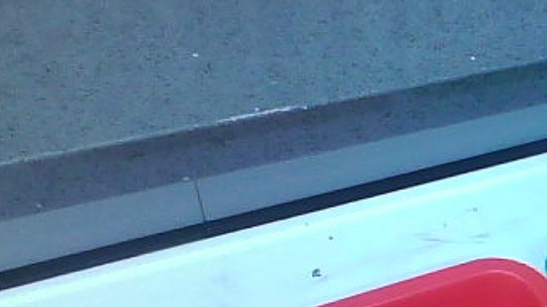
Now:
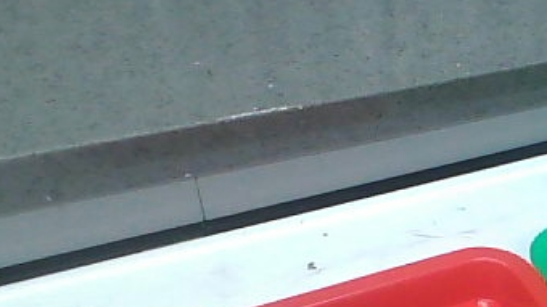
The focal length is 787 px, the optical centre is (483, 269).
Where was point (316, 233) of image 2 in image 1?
[321, 236]
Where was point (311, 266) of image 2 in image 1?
[316, 273]
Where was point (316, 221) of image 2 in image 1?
[321, 222]
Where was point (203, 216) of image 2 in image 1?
[203, 217]
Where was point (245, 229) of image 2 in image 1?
[247, 230]
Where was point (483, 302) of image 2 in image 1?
out of view
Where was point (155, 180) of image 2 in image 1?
[152, 184]
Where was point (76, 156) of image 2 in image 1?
[68, 162]
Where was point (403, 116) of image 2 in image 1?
[413, 113]
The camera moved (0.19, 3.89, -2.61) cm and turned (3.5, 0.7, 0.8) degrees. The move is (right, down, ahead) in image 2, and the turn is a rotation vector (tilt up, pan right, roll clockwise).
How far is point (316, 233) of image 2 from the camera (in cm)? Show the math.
Match in image 1: (321, 236)
Lens distortion: small
Corrected for the turn = (321, 236) rotated by (-3.5, -0.7, -0.8) degrees = (311, 286)
Disparity in y = 286 − 233 = 53 px
Pixels from centre = 286 − 269 = 17 px
Depth = (focal length × move down − pixels from centre × move ahead) / disparity = (787 × 3.89 − 17 × (-2.61)) / 53 = (3061.43 − (-44.37)) / 53 = 3105.8 / 53 = 58.6 cm
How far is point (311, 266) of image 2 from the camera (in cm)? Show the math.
Match in image 1: (316, 273)
Lens distortion: small
Corrected for the turn = (316, 273) rotated by (-3.5, -0.7, -0.8) degrees = (306, 324)
Disparity in y = 324 − 266 = 58 px
Pixels from centre = 324 − 269 = 55 px
Depth = (focal length × move down − pixels from centre × move ahead) / disparity = (787 × 3.89 − 55 × (-2.61)) / 58 = (3061.43 − (-143.55)) / 58 = 3204.98 / 58 = 55.3 cm
